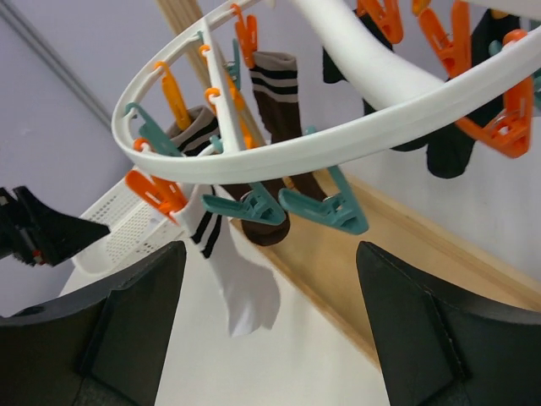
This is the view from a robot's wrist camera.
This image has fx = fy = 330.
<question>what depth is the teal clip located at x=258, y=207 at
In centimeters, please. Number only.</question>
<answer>19.8</answer>
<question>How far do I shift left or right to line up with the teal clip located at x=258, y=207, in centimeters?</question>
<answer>left 0.7</answer>
